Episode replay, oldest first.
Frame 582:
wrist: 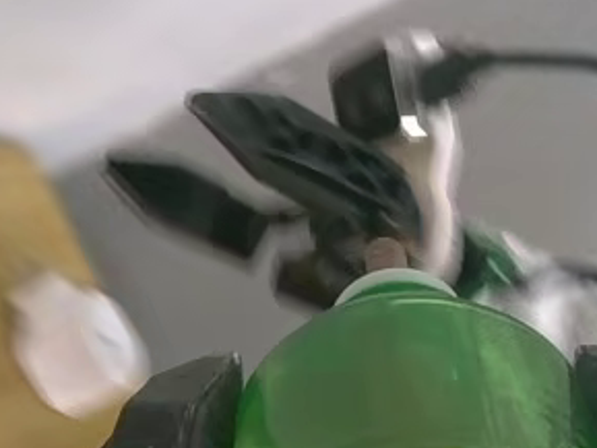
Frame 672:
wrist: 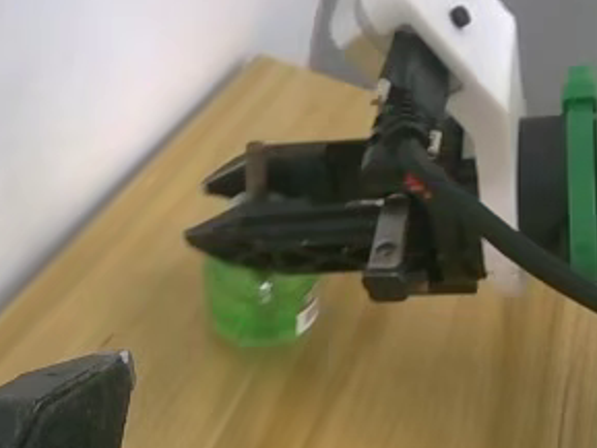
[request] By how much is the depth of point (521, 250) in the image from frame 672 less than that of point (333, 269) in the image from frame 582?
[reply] 6.0 centimeters
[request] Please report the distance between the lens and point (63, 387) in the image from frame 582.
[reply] 44.7 centimeters
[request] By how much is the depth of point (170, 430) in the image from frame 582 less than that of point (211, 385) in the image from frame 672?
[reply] 21.8 centimeters
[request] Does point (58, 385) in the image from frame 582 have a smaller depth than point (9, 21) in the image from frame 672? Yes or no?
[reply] no
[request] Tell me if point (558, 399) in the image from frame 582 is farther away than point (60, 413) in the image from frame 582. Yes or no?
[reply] no
